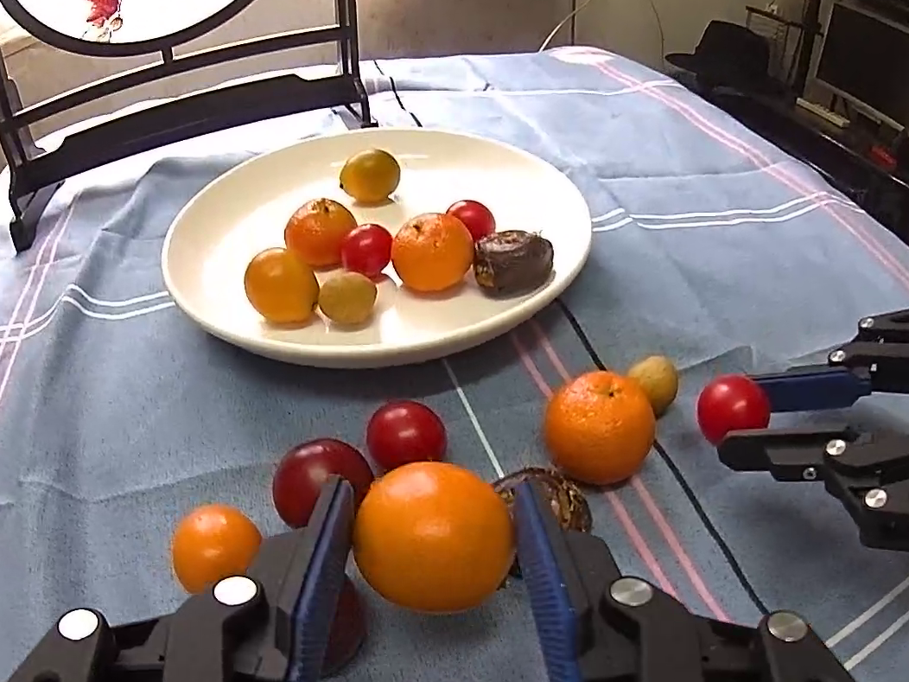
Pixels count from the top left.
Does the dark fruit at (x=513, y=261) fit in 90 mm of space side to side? Yes.
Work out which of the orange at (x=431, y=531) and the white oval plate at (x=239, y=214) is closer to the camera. Should be the orange.
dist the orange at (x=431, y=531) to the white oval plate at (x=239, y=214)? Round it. I get 30 cm.
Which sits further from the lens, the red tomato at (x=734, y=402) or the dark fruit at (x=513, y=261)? The dark fruit is further.
